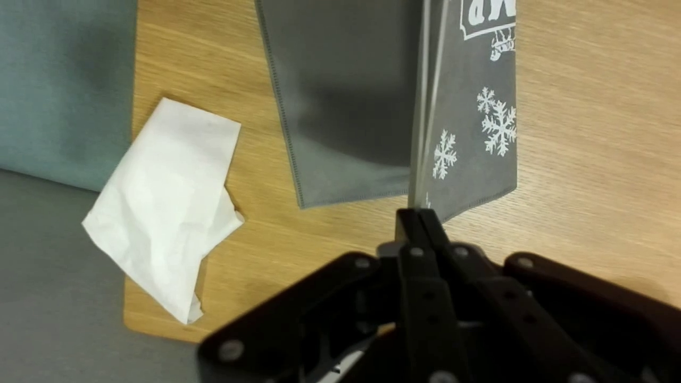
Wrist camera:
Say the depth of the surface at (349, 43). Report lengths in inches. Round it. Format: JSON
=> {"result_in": 11}
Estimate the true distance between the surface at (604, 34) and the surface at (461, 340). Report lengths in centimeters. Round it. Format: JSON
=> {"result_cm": 28}
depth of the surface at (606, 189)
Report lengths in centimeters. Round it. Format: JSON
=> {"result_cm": 31}
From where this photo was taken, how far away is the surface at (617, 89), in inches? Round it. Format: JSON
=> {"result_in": 11}
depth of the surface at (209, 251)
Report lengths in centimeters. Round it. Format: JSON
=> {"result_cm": 35}
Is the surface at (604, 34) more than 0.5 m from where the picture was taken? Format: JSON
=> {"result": false}
